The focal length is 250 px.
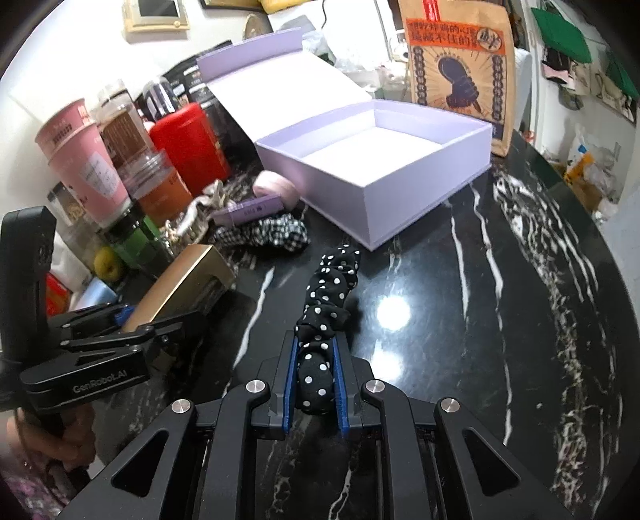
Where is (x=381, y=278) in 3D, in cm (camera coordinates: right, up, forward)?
(4.8, -0.4, 17.7)

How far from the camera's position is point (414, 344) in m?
0.138

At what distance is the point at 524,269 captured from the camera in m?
0.142

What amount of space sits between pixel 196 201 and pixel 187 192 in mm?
72

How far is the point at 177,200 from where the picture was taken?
306mm

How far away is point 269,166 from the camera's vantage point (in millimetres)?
310

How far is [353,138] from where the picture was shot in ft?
1.176

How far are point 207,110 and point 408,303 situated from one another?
48.7 centimetres

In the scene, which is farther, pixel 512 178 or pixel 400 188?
pixel 512 178

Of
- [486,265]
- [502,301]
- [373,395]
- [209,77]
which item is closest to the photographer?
[373,395]

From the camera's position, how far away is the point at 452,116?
23.7 cm

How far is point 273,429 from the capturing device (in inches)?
2.43

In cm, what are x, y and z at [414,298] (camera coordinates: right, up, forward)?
(6.8, -1.7, 15.9)

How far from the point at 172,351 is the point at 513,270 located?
270mm

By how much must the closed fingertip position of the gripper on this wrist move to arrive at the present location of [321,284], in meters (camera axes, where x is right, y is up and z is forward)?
(0.002, 0.030, 0.005)

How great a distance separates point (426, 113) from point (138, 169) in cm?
40.6

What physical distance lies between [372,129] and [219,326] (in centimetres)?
39.1

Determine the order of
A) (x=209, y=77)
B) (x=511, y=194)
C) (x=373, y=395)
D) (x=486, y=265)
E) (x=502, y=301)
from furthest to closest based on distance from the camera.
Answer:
1. (x=209, y=77)
2. (x=511, y=194)
3. (x=486, y=265)
4. (x=502, y=301)
5. (x=373, y=395)

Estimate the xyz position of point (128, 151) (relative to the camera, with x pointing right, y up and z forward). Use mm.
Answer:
(-267, 174, 244)

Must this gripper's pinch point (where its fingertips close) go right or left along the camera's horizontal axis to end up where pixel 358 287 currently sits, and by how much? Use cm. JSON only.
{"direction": "right", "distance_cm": 3.0}

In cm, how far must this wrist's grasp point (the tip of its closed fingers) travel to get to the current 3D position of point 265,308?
7.1

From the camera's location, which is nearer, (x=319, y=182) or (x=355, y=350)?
(x=355, y=350)

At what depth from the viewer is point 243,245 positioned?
24.7cm

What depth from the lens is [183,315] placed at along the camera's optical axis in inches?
5.94

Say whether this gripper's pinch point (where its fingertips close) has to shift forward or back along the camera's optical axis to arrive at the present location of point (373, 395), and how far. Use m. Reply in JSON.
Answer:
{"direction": "back", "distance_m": 0.058}

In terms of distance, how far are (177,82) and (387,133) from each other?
1.431 ft

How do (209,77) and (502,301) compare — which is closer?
(502,301)
